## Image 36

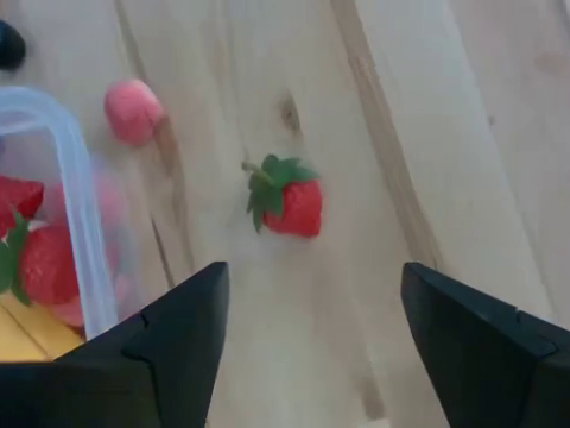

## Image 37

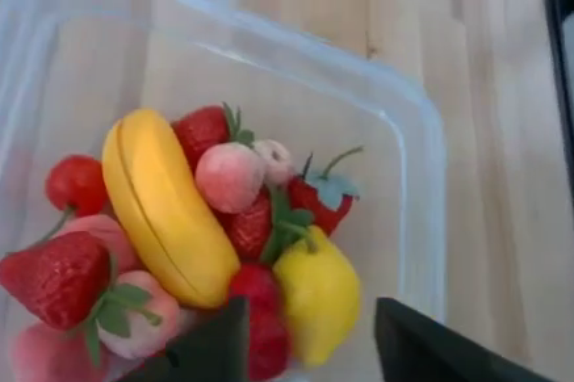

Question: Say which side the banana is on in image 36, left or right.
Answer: left

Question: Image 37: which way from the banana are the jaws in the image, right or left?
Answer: right

